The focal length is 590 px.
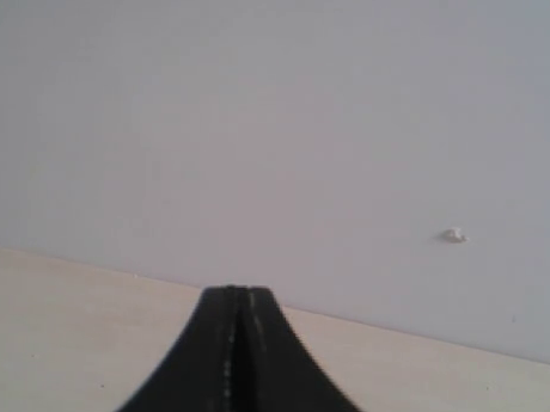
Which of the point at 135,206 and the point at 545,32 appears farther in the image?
the point at 135,206

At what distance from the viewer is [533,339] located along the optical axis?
0.63m

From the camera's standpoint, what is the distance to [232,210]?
0.62 m

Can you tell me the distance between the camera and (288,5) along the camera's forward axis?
0.52 metres

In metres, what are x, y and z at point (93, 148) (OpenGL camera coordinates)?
(-0.192, 0.061, -0.612)

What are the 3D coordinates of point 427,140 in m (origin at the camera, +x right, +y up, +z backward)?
(0.142, 0.062, -0.558)

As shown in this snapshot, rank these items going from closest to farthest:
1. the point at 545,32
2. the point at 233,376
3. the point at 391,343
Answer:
the point at 233,376 < the point at 545,32 < the point at 391,343

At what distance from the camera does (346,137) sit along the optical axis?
56.8 cm

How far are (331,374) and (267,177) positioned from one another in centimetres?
19.7

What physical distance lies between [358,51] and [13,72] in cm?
34.8

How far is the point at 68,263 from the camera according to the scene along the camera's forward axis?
68.0 centimetres

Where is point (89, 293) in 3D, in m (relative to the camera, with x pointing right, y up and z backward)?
(-0.199, -0.094, -0.627)

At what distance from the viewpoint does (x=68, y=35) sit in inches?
22.13

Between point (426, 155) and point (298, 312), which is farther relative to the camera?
point (298, 312)

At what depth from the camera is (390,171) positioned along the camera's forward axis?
1.890 feet

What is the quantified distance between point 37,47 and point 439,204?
427mm

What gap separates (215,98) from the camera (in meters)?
0.57

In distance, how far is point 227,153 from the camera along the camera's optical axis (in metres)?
0.59

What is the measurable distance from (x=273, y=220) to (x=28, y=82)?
291mm

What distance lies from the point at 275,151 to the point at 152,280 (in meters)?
0.22

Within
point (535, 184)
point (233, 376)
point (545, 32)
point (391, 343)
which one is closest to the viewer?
point (233, 376)

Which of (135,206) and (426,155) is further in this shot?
(135,206)

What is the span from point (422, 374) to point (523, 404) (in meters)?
0.09
